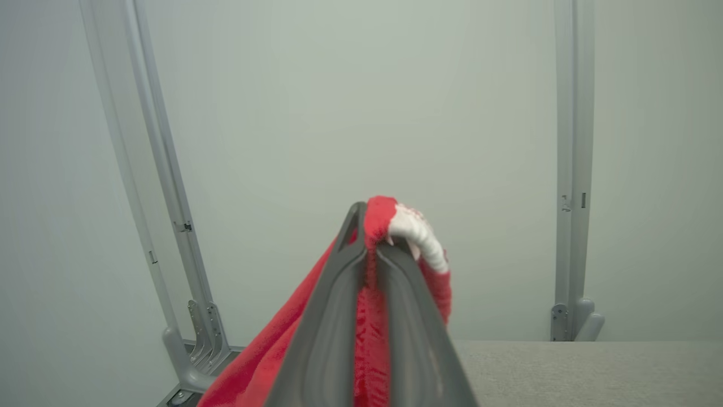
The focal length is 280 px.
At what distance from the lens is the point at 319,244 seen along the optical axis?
727 millimetres

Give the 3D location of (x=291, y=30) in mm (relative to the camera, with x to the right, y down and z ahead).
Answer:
(-155, -361, 603)

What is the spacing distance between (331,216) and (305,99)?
28.9 centimetres

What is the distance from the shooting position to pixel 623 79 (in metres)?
0.52

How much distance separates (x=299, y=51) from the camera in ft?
2.01

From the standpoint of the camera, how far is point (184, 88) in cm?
68.8

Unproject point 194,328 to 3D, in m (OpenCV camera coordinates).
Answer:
(-0.537, 0.434, 0.862)

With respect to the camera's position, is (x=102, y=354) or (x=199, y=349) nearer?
(x=102, y=354)

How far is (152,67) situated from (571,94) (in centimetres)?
97.5

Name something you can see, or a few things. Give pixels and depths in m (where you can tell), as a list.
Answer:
- garment (370, 316)
- pale wall (361, 102): 0.619 m

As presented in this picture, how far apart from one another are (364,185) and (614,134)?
53.8 cm

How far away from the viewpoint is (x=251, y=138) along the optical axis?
0.69m

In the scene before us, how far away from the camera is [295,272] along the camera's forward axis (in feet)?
2.51

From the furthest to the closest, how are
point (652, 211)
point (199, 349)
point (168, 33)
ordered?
point (199, 349)
point (168, 33)
point (652, 211)

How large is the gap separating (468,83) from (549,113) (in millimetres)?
177

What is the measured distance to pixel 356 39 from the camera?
1.924 ft

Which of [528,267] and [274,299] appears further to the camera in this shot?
[274,299]

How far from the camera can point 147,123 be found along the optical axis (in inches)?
27.29
